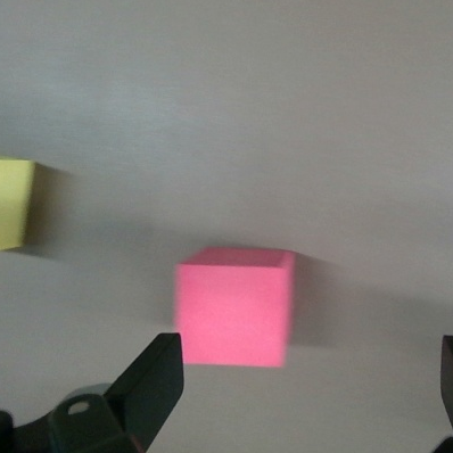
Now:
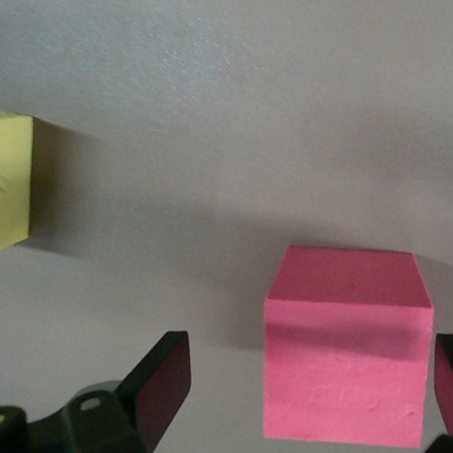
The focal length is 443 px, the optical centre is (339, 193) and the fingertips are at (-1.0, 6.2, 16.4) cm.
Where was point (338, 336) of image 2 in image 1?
[224, 289]
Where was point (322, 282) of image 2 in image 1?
[218, 260]
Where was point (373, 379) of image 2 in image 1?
[249, 319]
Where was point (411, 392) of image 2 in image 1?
[275, 327]
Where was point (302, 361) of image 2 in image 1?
[199, 305]
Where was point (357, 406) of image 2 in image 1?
[238, 338]
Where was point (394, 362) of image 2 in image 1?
[263, 307]
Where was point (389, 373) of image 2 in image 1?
[260, 315]
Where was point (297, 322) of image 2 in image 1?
[196, 279]
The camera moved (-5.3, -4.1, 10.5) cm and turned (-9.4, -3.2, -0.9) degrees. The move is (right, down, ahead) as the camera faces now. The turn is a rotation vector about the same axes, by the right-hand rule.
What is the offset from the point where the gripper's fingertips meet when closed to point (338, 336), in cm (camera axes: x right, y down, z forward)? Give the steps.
Same point in image 1: (224, 289)
Lens distortion: small
Corrected for the turn = (224, 289) rotated by (9.4, 3.2, 0.9) degrees = (251, 213)
Disparity in y = 213 - 336 = -123 px
Pixels from centre = 213 - 193 = 20 px
Depth = (focal length * move down - pixels from centre * move ahead) / disparity = (443 * (-4.1) - 20 * 10.5) / (-123) = (-1816.3 - 210) / (-123) = -2026.3 / (-123) = 16.5 cm
Right of the camera = (x - centre x) * depth / focal length = (338 - 339) * 16.5 / 443 = 0.0 cm
Down from the camera = (y - centre y) * depth / focal length = (336 - 193) * 16.5 / 443 = 5.3 cm
Offset = (right, down, depth) - fingertips = (0.0, 5.3, 16.5) - (-1.0, 6.2, 16.4) = (1.0, -0.9, 0.1) cm
Would closing now pinch that exact spot? yes
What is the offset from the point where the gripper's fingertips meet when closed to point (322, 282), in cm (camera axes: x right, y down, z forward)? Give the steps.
Same point in image 1: (218, 260)
Lens distortion: small
Corrected for the turn = (218, 260) rotated by (9.4, 3.2, 0.9) degrees = (245, 185)
Disparity in y = 185 - 282 = -97 px
Pixels from centre = 185 - 193 = -8 px
Depth = (focal length * move down - pixels from centre * move ahead) / disparity = (443 * (-4.1) - (-8) * 10.5) / (-97) = (-1816.3 - (-84)) / (-97) = -1732.3 / (-97) = 17.9 cm
Right of the camera = (x - centre x) * depth / focal length = (322 - 339) * 17.9 / 443 = -0.7 cm
Down from the camera = (y - centre y) * depth / focal length = (282 - 193) * 17.9 / 443 = 3.6 cm
Offset = (right, down, depth) - fingertips = (-0.7, 3.6, 17.9) - (-1.0, 6.2, 16.4) = (0.3, -2.6, 1.5) cm
Would closing now pinch that exact spot? no
